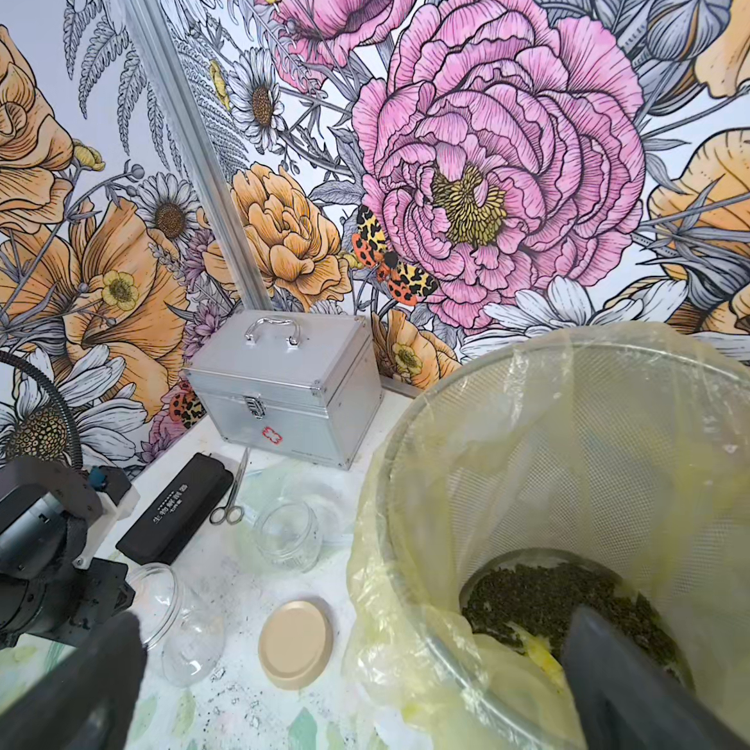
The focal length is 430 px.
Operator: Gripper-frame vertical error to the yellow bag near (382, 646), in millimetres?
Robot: down: 119 mm
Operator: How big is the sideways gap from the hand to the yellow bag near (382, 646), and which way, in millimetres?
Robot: right: 13 mm
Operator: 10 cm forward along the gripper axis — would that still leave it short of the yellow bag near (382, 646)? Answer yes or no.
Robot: no
